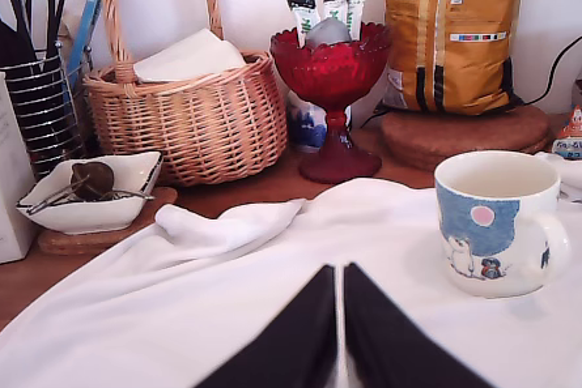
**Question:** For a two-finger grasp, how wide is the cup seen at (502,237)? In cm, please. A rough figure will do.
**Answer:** 7 cm.

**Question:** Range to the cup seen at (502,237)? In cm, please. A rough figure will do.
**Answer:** 37 cm.

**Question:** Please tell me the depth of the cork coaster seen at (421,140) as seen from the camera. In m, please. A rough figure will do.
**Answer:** 0.62 m.

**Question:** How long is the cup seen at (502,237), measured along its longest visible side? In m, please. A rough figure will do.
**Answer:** 0.11 m.

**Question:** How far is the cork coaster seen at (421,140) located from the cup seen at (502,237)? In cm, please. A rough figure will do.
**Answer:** 26 cm.

